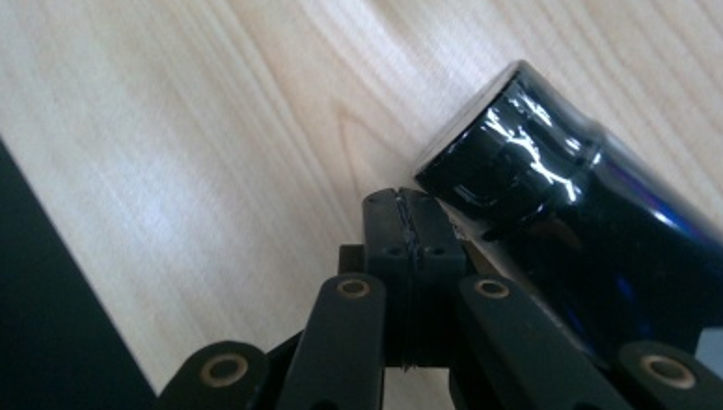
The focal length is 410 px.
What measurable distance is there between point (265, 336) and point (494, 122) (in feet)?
0.307

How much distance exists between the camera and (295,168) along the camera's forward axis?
12.6cm

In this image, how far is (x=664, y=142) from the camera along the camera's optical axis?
0.115 meters

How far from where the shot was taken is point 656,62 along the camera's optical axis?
11.5 centimetres

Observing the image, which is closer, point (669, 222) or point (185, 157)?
point (669, 222)

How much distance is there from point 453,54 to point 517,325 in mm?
86

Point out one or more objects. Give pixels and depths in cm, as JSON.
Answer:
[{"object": "dark bottle", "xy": [567, 207], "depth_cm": 9.7}]

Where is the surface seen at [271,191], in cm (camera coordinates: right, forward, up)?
(-2.8, 12.7, 0.4)

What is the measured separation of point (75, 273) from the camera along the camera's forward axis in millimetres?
134

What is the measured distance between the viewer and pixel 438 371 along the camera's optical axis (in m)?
0.122

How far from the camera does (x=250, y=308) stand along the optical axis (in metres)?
0.128

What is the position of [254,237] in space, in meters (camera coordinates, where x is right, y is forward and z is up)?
(-0.034, 0.128, -0.010)

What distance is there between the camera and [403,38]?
122mm

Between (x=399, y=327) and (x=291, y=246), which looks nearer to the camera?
(x=399, y=327)

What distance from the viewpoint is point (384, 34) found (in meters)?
0.122

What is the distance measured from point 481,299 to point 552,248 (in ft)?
0.140

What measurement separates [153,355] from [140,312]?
0.015 metres

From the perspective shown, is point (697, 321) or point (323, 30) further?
point (323, 30)
